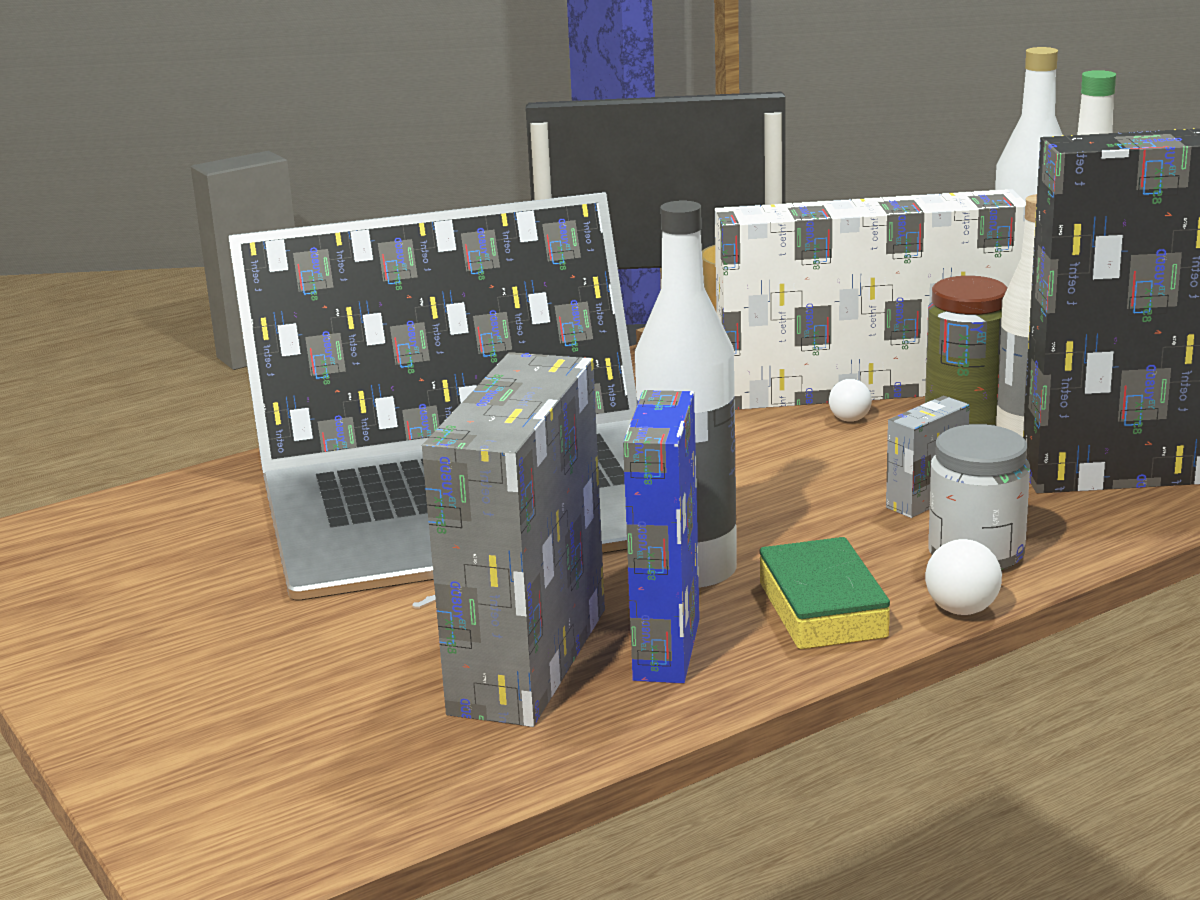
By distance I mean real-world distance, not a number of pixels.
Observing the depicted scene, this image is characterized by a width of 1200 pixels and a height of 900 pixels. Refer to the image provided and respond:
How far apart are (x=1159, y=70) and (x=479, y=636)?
13.196 ft

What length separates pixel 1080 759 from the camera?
2726 mm

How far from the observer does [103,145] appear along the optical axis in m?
4.872

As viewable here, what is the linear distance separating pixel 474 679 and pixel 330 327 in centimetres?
51.1

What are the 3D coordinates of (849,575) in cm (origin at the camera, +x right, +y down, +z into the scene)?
(18.9, 9.5, 140.2)

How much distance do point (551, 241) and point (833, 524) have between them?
15.67 inches

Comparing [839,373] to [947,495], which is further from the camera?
[839,373]

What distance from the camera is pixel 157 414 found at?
407.9cm

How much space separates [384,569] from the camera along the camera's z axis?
1485 millimetres

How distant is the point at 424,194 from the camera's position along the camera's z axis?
16.189 feet

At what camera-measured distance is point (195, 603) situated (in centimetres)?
147.2

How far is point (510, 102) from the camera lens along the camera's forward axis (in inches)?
190.31

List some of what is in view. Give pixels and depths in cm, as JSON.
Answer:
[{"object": "box", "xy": [515, 535], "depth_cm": 122.6}, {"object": "ball", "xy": [963, 577], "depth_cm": 137.2}]

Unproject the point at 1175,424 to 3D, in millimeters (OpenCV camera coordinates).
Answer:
(487, -22, 1566)

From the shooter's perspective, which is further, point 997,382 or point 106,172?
point 106,172

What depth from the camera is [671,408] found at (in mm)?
1307

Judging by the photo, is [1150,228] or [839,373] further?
[839,373]

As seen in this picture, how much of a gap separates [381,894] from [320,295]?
27.26 inches
